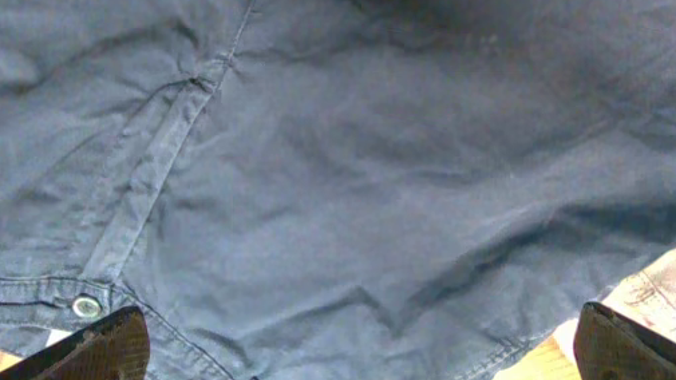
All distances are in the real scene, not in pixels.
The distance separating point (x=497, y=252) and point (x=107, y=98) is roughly 24.2 cm.
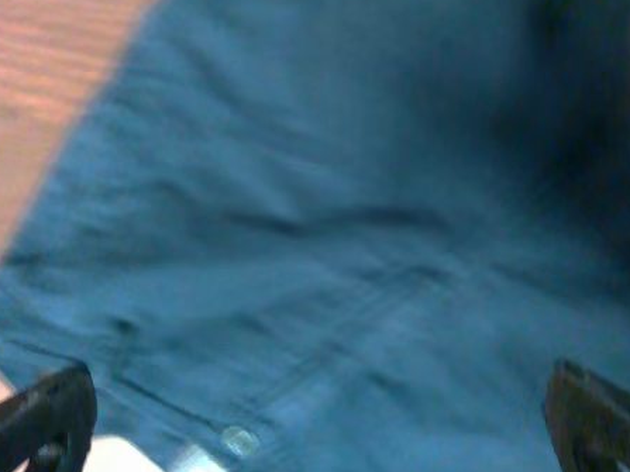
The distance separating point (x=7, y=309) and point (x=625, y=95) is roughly 41.8 cm.
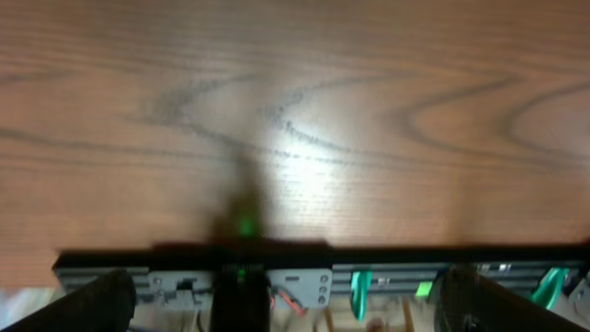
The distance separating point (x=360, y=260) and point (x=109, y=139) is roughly 28.5 cm.
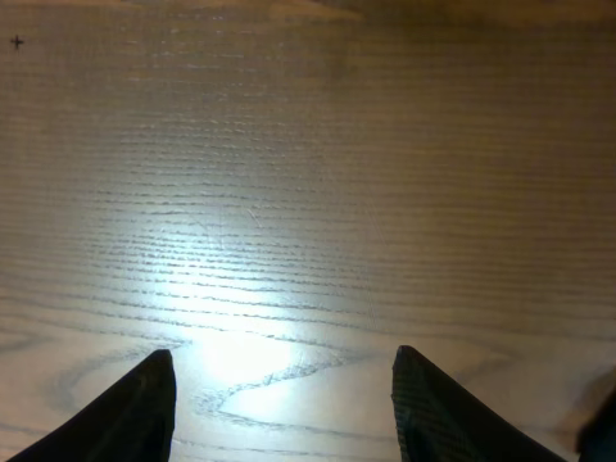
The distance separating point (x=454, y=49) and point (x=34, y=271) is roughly 24.9 cm.
